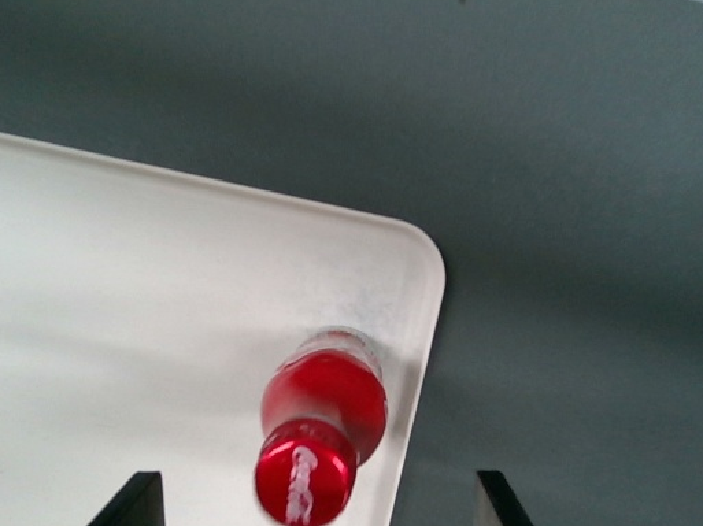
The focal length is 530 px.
how far sideways is the tray at <103, 310> from the tool tip Answer: 14.1 cm to the left
Looking through the gripper camera, what's the vertical distance between the gripper's aim line and the bottle at <319, 447>? Answer: 1.4 cm up
In the gripper's own coordinates, how far up or down is the tray at <103, 310> from its approach axis? Answer: 2.5 cm up
Given the gripper's current pointing direction, how far ahead of the fingertips is the tray at <103, 310>? Answer: 17.2 cm
Estimate the camera's range to the bottle at <319, 447>. Answer: 14.5 cm
